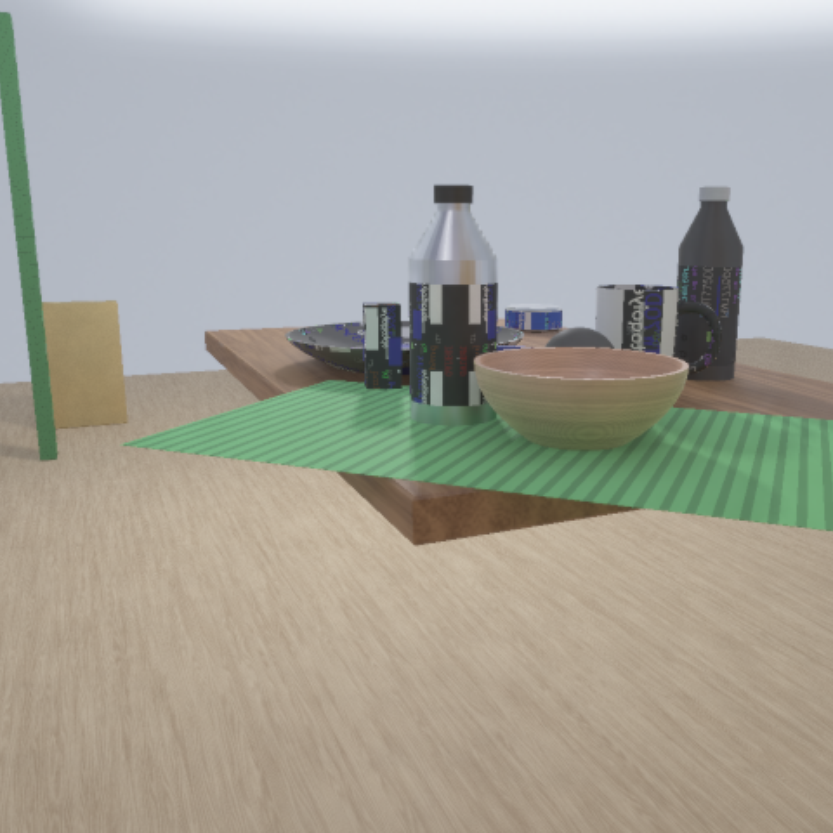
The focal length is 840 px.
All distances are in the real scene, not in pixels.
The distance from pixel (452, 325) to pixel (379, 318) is 16.2 cm.
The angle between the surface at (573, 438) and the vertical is 48°.
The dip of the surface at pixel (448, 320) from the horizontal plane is 90°.
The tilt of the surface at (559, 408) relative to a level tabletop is 64°.
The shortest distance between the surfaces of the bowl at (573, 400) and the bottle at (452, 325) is 0.5 cm.
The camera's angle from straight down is 77°.
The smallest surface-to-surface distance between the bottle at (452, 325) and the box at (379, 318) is 9.2 cm.
